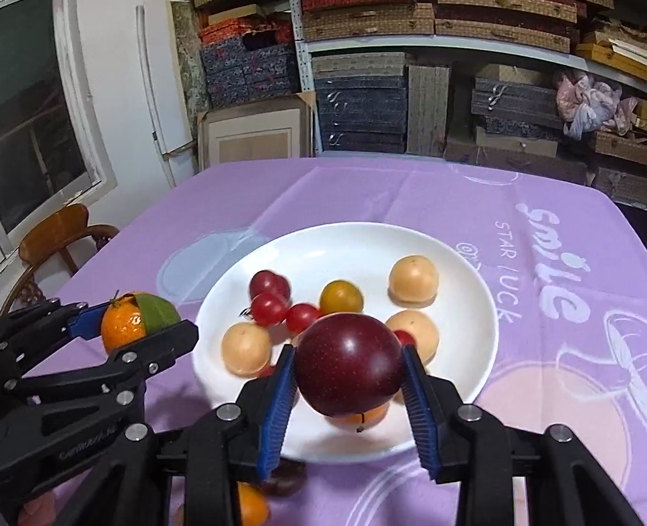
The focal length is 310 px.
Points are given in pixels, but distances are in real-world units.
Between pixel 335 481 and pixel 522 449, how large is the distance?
0.158 meters

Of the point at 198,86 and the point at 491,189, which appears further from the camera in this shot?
the point at 198,86

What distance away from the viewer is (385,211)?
17.33 inches

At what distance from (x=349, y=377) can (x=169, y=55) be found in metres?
1.699

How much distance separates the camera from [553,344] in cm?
22.1

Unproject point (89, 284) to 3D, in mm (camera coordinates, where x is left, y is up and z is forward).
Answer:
(395, -31, 417)

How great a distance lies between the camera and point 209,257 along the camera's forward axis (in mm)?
414

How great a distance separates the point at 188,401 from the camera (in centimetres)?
23.6

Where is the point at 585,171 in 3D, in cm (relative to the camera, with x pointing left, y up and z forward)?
(-103.9, 38.8, 89.5)

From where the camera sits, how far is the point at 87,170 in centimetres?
107.5

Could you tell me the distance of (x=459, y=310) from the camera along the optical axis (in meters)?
0.256

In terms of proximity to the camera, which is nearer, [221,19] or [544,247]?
[544,247]

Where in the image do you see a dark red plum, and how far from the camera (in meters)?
[349,364], 0.096 meters

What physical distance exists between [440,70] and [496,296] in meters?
1.100

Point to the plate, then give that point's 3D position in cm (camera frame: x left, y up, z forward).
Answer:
[470,308], at (-12.6, -3.8, 24.7)

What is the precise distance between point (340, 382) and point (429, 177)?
1.638ft

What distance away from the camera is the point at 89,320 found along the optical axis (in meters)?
0.145

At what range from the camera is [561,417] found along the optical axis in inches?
6.60

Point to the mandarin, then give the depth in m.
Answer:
(123, 323), 0.136 m

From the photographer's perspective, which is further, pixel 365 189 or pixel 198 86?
pixel 198 86
